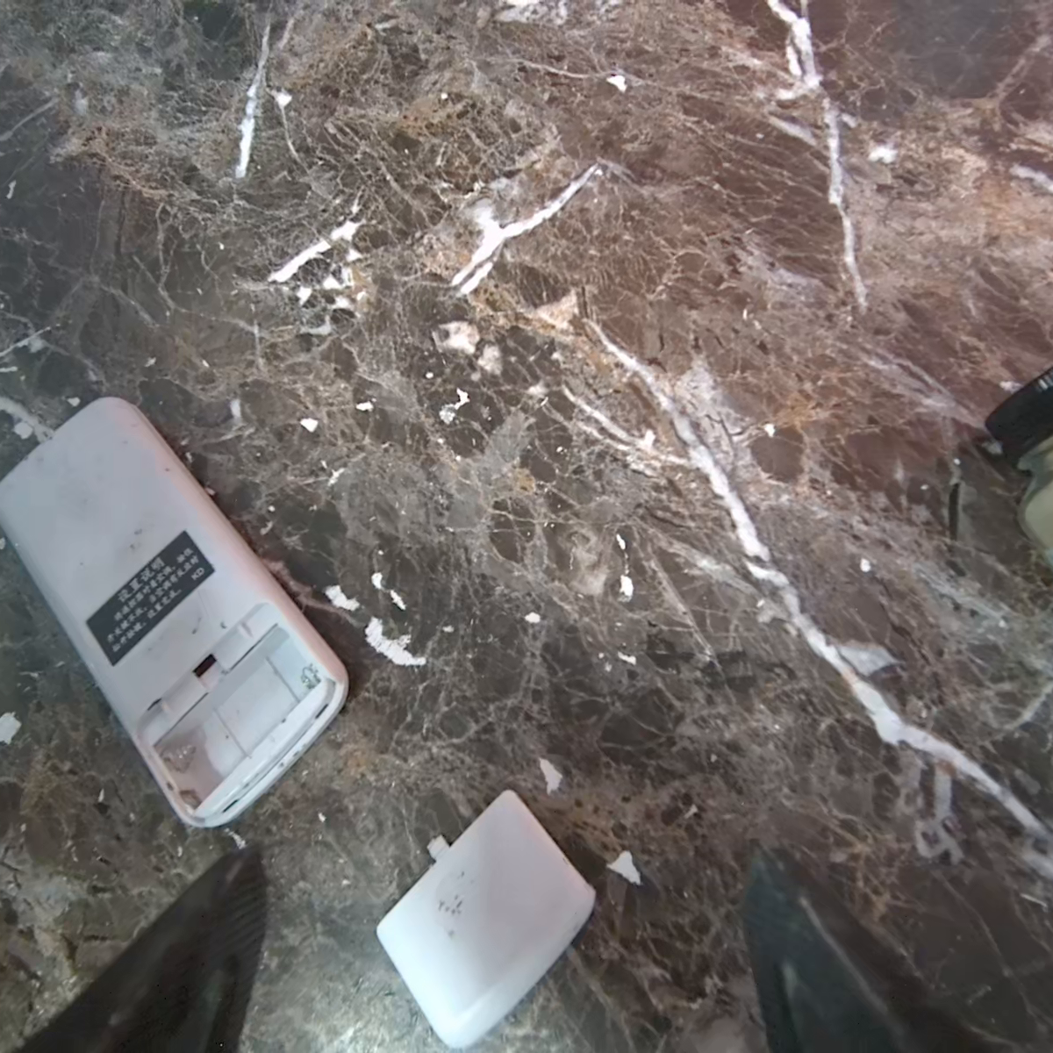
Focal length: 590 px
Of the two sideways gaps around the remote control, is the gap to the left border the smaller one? yes
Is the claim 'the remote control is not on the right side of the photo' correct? yes
